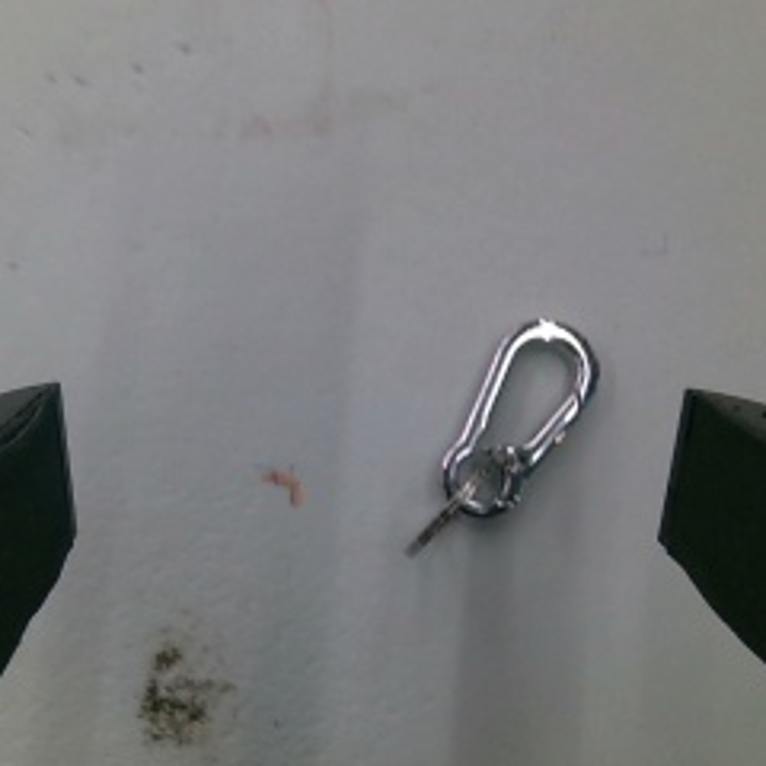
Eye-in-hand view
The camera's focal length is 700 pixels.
Let's figure out how wide the silver carabiner at (547, 333) is.
A. 2.0 centimeters
B. 3.7 centimeters
Answer: A.
Next: overall length of the silver carabiner at (547, 333).
A. 4.6 centimeters
B. 32.6 centimeters
C. 17.0 centimeters
D. 8.9 centimeters
Answer: A.
